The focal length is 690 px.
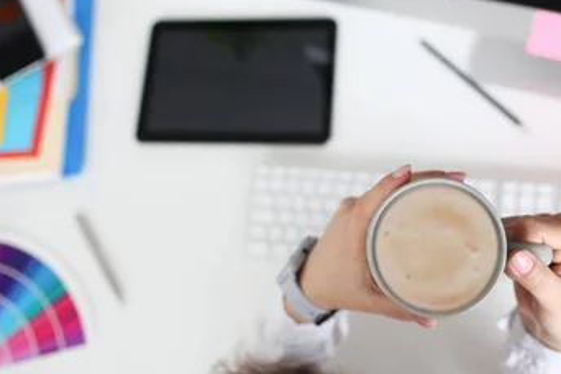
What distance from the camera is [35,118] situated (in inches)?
35.1

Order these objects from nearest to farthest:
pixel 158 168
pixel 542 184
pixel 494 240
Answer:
pixel 494 240 < pixel 542 184 < pixel 158 168

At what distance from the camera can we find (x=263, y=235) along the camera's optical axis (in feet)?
2.54

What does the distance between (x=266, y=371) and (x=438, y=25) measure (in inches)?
17.8

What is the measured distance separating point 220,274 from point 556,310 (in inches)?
14.7

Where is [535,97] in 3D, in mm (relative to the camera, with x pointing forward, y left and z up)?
(765, -294, 103)

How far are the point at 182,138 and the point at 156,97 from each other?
2.7 inches

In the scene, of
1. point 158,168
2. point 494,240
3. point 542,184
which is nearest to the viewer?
point 494,240

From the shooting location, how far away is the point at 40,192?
2.85 ft

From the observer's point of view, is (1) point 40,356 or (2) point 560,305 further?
(1) point 40,356

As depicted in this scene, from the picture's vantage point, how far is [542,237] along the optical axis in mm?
550

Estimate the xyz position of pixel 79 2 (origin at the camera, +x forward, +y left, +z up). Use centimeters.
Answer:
(93, 26, 24)

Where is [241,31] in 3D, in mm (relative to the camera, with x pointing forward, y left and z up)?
(861, 47, 192)

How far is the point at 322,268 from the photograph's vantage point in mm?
645

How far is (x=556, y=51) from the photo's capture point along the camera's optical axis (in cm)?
70

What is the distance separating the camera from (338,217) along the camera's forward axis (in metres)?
0.64

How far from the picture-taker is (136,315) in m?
0.79

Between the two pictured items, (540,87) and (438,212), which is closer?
(438,212)

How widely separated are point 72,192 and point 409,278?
497mm

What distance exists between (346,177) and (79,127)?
0.34m

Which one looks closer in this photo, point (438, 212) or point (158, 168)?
point (438, 212)

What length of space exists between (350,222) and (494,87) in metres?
0.29

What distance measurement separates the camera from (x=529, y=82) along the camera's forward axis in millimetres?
770
